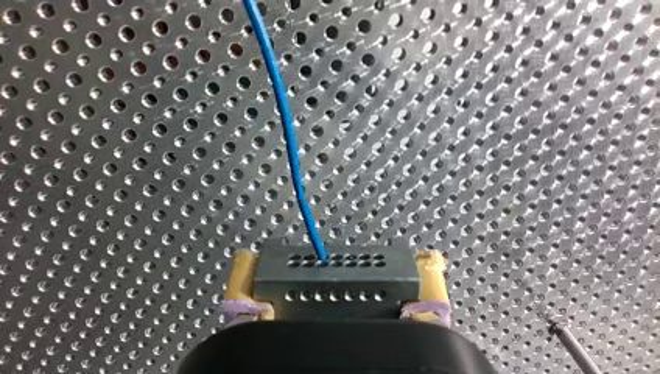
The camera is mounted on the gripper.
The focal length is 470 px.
> What is the distance between the camera and the point at <592, 184>?
35.4 cm.
> What's the 3D distance the point at <592, 184> to the point at <461, 148>?
11.0 cm.
> I'd like the distance from the camera to the point at <221, 293>.
36.7 cm.
> Let me know the depth of the point at <400, 125>.
31.9 cm.
> What distance is there between the point at <221, 293> and the point at <159, 295>?
4.7 cm.
> What's the camera's distance to the point at <304, 237>?
35.3 cm.
> Please identify which of the point at <159, 295> and the point at <592, 35> is nearest the camera.
The point at <592, 35>.
